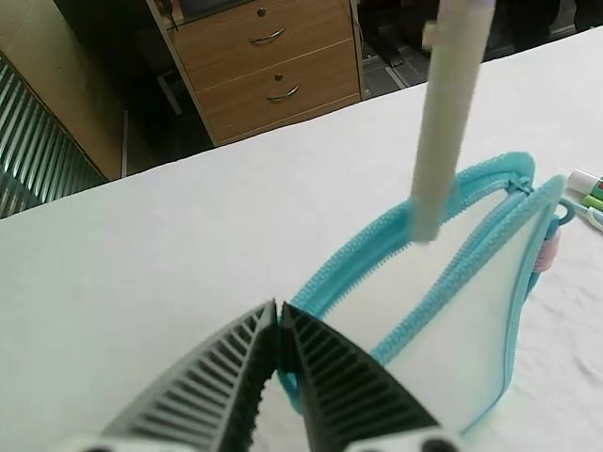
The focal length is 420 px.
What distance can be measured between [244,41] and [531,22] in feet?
4.298

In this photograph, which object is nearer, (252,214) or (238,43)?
(252,214)

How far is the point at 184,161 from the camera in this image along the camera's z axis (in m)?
0.653

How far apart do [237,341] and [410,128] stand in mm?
522

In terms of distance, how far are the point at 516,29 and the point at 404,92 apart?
175.3 cm

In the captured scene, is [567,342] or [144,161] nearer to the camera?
[567,342]

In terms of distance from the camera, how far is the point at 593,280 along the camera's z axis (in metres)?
0.382

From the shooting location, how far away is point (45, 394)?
445mm

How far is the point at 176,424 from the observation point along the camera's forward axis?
86 millimetres

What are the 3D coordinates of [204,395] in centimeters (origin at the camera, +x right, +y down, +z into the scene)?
(-2.1, 3.7, 9.4)

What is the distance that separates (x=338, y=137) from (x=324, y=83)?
117.4 cm

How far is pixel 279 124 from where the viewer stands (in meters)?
1.774

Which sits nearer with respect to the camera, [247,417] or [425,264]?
[247,417]

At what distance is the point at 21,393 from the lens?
0.454 meters

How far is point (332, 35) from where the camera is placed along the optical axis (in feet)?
5.089

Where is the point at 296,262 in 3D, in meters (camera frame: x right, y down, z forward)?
(-0.006, 0.040, 0.480)

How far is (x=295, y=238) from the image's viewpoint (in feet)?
1.650
